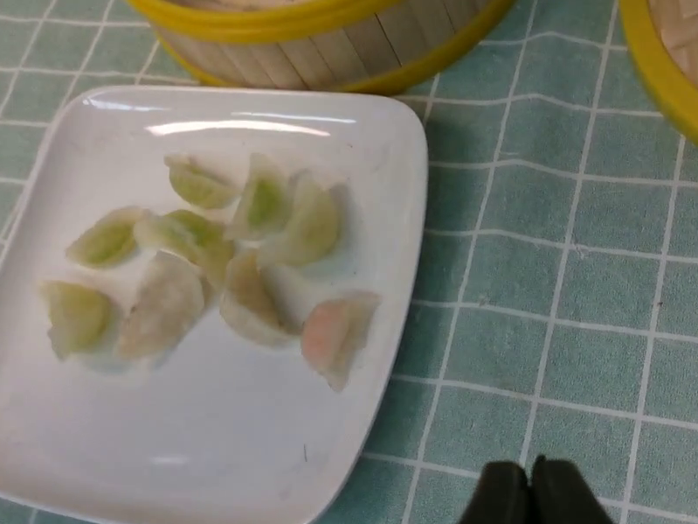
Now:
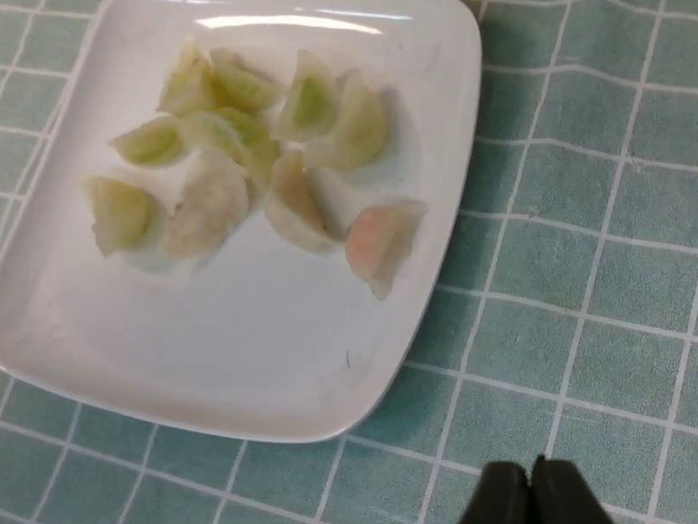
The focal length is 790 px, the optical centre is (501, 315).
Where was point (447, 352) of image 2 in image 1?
[404, 441]
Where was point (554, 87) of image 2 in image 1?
[498, 181]
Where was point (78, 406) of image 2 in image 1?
[33, 512]
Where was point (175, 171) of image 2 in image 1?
[131, 273]
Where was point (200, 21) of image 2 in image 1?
[154, 127]
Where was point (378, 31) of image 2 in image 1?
[327, 133]
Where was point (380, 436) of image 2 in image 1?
out of view
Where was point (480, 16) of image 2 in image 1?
[425, 115]
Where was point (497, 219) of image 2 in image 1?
[449, 307]
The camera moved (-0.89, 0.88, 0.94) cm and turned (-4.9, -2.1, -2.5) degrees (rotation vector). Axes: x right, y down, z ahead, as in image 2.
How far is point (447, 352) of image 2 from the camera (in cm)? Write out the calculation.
Match in image 1: (404, 441)
Lens distortion: small
Without the rotation = (404, 441) rotated by (4.9, 2.1, 2.5) degrees = (430, 368)
Disparity in x = 430 - 447 = -17 px
Pixels from centre = 430 - 501 = -71 px
Depth = (focal length · move right - pixels from centre · move ahead) / disparity = (790 · (-0.89) - (-71) · 0.94) / (-17) = (-703.1 - (-66.74)) / (-17) = -636.36 / (-17) = 37.4 cm
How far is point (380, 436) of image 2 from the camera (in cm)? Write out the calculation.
Match in image 1: out of view, so can't triangulate
Depth ≈ 36.7 cm
